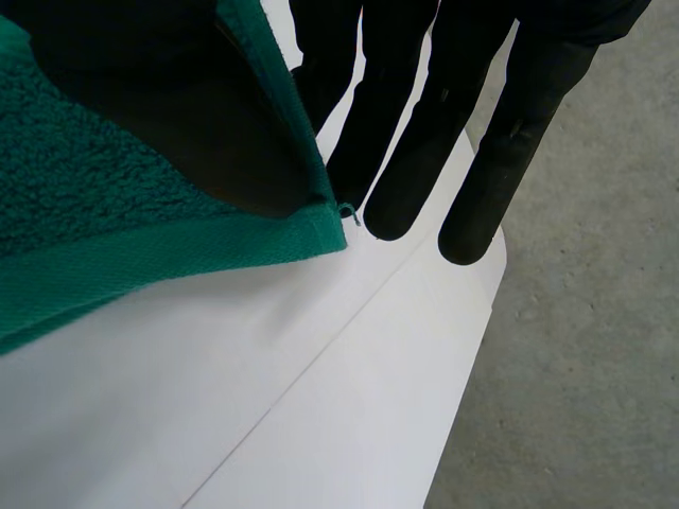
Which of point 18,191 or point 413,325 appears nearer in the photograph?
point 18,191

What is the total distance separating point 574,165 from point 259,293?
49.1cm

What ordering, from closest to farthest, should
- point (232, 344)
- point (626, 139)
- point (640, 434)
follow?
point (232, 344)
point (626, 139)
point (640, 434)

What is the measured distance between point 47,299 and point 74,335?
0.014 meters

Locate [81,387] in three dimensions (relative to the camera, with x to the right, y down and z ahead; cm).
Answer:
(-7.9, 4.2, 12.8)

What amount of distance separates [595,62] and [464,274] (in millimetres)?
301

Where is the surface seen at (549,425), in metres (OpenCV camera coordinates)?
(0.353, 0.290, 0.687)

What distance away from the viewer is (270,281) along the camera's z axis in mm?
202

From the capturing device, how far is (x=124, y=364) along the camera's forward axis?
14.0 cm

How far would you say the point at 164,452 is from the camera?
0.472 feet

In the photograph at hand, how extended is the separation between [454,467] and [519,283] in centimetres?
43.6

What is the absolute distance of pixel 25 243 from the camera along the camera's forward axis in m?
0.126

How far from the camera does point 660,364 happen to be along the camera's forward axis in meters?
0.567

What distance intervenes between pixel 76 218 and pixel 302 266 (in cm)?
11.3

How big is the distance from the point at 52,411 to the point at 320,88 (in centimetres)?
12.6

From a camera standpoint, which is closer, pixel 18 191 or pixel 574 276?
pixel 18 191

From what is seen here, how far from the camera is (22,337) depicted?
11.9 cm

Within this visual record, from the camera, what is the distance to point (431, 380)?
309 millimetres

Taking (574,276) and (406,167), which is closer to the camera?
(406,167)

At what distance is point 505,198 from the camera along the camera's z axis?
123 millimetres

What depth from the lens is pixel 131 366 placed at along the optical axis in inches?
5.57

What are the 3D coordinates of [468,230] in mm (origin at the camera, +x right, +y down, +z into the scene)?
(39, -6, 123)

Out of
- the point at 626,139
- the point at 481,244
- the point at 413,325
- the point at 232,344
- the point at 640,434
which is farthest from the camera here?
the point at 640,434
